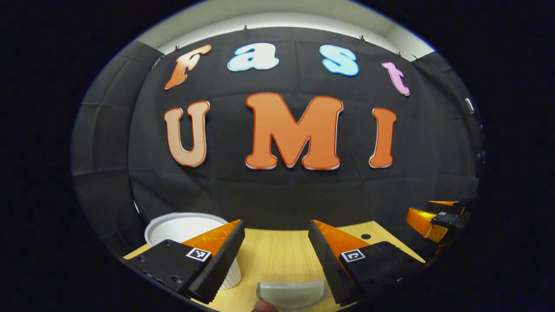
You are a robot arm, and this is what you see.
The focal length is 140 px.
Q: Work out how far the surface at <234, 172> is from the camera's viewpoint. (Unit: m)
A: ~0.330 metres
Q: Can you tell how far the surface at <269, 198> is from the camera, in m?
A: ~0.337 metres
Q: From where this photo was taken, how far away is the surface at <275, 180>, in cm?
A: ~32.8 centimetres
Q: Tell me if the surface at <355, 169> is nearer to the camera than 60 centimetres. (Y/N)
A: Y
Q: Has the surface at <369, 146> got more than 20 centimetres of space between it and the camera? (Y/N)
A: Y
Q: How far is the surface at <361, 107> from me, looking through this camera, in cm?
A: ~28.8 centimetres
